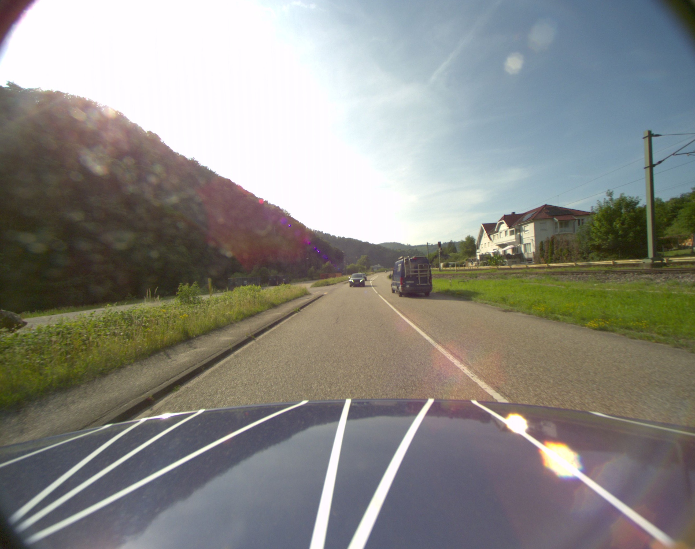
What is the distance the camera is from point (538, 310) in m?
8.42

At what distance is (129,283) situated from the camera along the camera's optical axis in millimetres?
75140

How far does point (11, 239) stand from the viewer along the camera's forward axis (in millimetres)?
53806

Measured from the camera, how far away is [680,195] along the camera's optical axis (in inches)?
1581

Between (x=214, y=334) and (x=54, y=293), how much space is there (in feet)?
268

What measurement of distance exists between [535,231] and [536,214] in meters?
4.21

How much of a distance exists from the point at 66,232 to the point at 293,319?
285 feet

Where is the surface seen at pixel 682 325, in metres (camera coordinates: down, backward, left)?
(1.02, -5.23, -7.14)

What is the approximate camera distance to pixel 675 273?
10.4m

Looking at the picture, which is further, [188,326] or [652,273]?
[652,273]

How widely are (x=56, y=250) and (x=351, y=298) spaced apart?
81.8 metres

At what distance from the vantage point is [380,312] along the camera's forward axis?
10.4 metres

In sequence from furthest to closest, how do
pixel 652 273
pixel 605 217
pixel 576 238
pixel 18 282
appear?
pixel 18 282 → pixel 576 238 → pixel 605 217 → pixel 652 273

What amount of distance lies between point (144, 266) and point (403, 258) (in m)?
90.6

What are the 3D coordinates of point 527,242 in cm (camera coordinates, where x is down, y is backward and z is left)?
(-704, -4929, -3603)

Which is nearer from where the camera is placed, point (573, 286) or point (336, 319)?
point (336, 319)

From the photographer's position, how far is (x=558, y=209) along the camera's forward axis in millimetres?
47740

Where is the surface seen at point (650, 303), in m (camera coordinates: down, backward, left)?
(0.79, -7.33, -9.05)

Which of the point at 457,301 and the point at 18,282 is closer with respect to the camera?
the point at 457,301

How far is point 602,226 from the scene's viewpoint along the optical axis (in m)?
27.2

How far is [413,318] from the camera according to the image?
29.1 feet

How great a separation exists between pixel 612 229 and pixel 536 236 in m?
21.5

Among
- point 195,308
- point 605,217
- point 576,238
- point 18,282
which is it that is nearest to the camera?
point 195,308
